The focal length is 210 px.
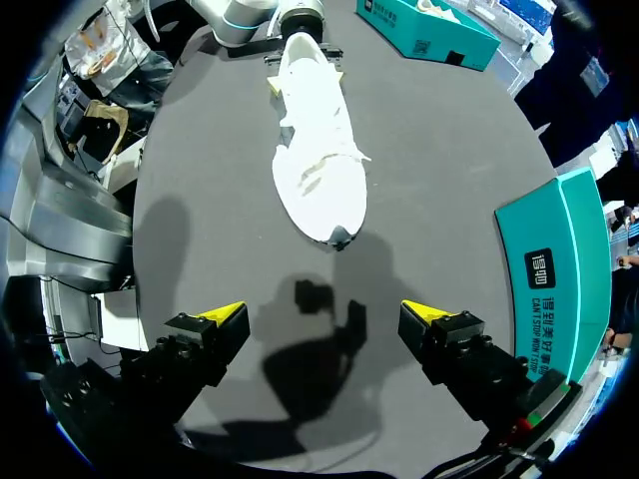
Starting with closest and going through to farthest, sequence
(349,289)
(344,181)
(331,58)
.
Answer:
(344,181)
(349,289)
(331,58)

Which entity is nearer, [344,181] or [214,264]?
[344,181]

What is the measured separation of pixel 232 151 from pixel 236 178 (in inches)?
2.05

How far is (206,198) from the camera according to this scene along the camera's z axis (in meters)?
0.28

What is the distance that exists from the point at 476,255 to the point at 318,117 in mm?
286

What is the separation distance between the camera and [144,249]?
0.26 metres

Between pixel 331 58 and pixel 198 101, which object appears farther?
pixel 198 101

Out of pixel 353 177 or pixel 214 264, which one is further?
pixel 214 264

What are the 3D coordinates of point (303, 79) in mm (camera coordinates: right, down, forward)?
(-28, -198, 227)

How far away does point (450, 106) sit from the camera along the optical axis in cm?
31.4

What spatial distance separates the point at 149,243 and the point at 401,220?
391 millimetres

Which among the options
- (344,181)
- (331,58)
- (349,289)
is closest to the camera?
(344,181)

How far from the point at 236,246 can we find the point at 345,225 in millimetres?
147

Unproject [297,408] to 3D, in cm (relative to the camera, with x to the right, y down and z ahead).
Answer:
(-3.6, 24.0, 20.7)

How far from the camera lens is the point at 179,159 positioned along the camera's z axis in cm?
29.5

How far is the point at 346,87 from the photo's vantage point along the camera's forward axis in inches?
12.67

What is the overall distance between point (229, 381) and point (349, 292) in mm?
213

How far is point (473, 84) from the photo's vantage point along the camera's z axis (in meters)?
0.34

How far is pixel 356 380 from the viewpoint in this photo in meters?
0.22

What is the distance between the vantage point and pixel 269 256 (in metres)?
0.26

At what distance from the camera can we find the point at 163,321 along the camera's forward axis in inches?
9.16

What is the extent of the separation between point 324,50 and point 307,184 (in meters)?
0.25

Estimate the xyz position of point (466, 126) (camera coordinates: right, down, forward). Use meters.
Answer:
(0.274, -0.198, 0.302)
